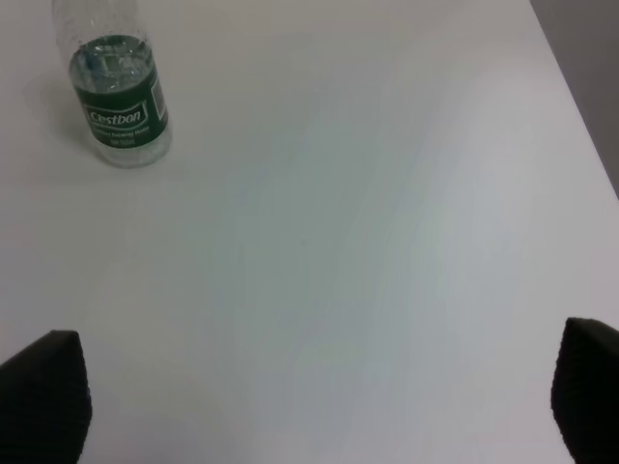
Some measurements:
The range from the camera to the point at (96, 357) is 13.6 inches.
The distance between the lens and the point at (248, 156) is 18.0 inches.
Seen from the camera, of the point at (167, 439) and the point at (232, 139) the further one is the point at (232, 139).
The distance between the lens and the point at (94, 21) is 14.0 inches.
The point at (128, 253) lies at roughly 15.4 inches from the camera.
